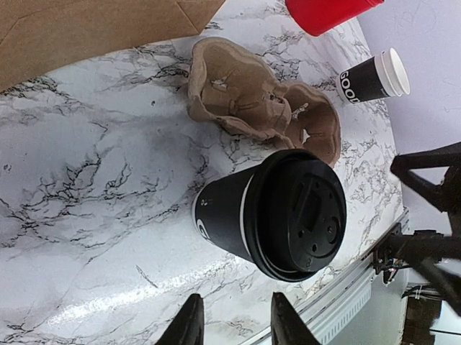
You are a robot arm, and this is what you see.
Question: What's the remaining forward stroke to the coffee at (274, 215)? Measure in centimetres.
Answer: Roughly 4.8 centimetres

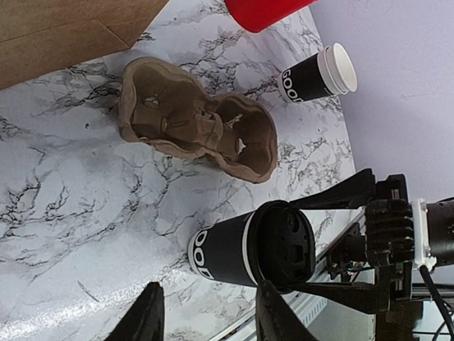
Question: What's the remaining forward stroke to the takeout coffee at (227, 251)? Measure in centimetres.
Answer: Roughly 12.0 centimetres

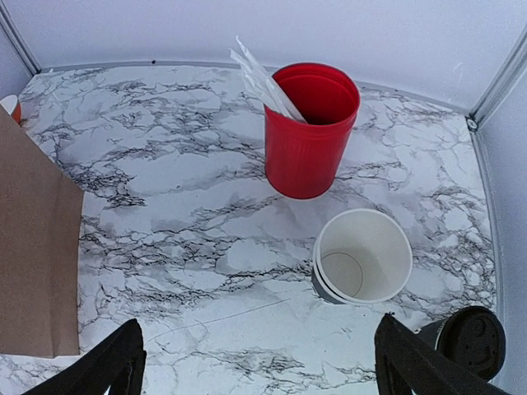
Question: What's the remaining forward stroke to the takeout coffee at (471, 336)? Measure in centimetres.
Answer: Roughly 5.1 centimetres

